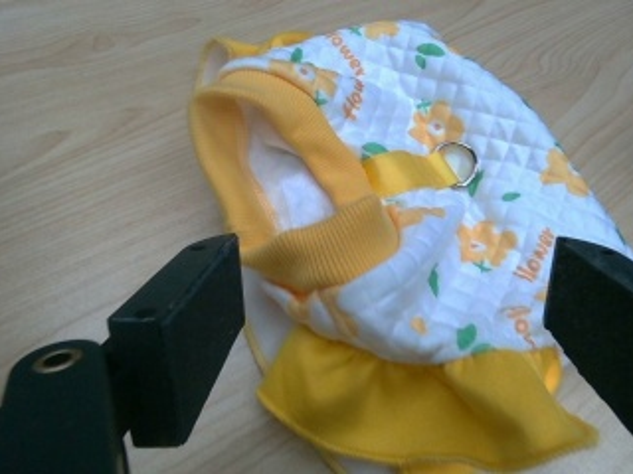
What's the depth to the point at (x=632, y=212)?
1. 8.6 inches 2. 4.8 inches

1

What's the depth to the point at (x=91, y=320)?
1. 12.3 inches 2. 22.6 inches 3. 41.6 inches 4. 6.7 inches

4

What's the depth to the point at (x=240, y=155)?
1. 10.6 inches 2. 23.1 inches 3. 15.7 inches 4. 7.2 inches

4

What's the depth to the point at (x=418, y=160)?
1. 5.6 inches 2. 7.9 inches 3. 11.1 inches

2

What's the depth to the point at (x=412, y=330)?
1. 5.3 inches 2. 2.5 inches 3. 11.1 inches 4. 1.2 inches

1

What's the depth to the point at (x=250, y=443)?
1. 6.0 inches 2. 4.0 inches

1

